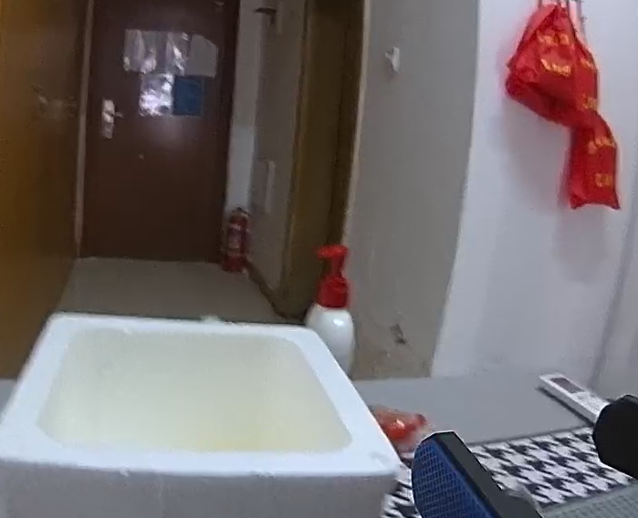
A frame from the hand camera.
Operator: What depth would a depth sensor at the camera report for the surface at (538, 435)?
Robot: Roughly 60.8 cm from the viewpoint.
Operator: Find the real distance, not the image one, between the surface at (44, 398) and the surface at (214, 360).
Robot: approx 14.0 cm
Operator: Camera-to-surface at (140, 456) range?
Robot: I'd estimate 20.9 cm.
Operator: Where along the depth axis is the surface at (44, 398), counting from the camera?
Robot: Roughly 23.9 cm from the viewpoint.
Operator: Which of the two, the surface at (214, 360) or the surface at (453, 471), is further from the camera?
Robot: The surface at (214, 360).
